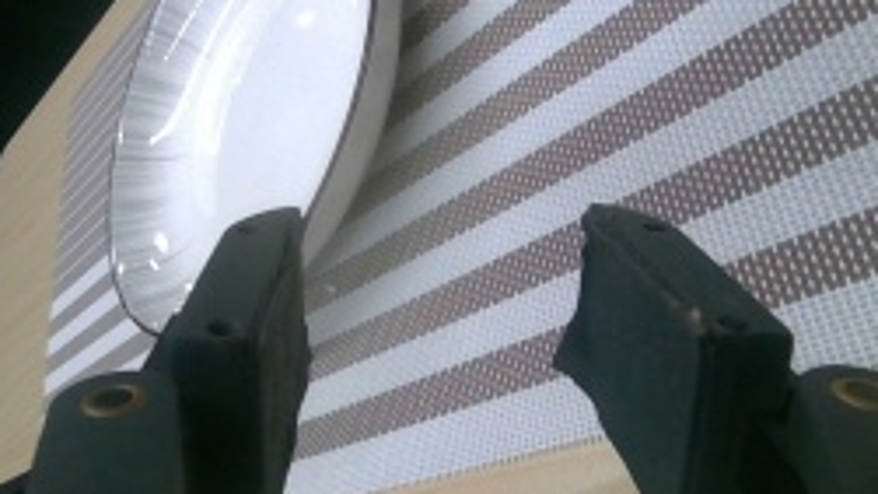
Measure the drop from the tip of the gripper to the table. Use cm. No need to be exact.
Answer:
7 cm
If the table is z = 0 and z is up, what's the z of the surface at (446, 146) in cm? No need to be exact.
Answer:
0 cm
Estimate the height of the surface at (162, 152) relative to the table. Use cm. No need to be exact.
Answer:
2 cm
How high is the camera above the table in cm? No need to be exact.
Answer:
15 cm
